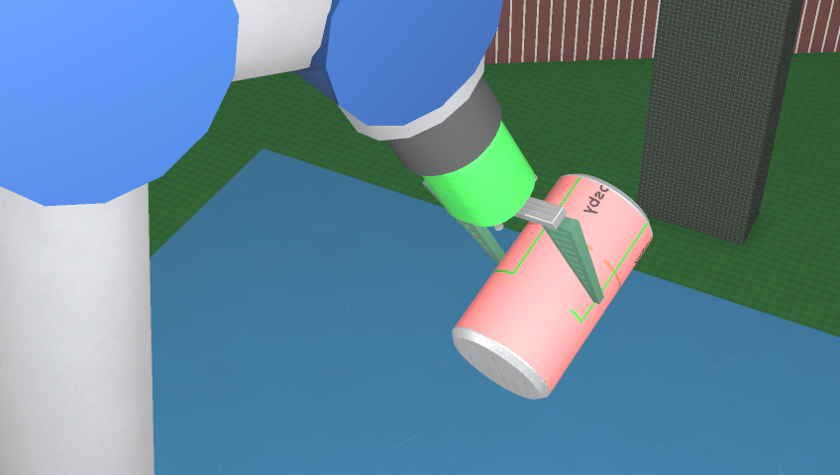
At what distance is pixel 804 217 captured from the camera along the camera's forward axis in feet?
8.34

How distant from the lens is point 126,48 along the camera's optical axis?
39.2cm

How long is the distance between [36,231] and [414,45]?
0.18 m

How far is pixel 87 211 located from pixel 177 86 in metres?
0.06

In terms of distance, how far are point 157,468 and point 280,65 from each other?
678 mm

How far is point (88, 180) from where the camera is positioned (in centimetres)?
40.9

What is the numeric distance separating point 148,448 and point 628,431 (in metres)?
0.66

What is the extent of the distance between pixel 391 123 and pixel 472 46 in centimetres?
5.1

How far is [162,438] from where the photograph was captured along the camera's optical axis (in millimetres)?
1125

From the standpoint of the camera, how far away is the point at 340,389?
1165mm

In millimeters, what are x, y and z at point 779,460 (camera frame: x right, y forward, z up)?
(313, 1092, -194)

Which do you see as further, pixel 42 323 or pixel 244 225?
pixel 244 225

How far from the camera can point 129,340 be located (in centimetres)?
48.5

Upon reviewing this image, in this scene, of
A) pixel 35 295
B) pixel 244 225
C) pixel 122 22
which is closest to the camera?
pixel 122 22

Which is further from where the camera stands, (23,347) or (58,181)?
(23,347)

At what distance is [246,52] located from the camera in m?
0.47

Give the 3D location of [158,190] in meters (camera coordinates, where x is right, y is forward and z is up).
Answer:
(-0.551, 2.648, 0.099)

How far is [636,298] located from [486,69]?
178.0cm

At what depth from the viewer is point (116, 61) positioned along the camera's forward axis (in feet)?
1.29

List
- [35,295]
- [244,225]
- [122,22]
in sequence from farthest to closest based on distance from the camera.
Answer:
[244,225] → [35,295] → [122,22]

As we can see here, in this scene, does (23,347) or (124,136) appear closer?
(124,136)

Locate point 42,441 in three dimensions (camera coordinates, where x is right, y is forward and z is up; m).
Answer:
(-0.147, 0.489, -0.080)

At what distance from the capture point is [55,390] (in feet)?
1.56
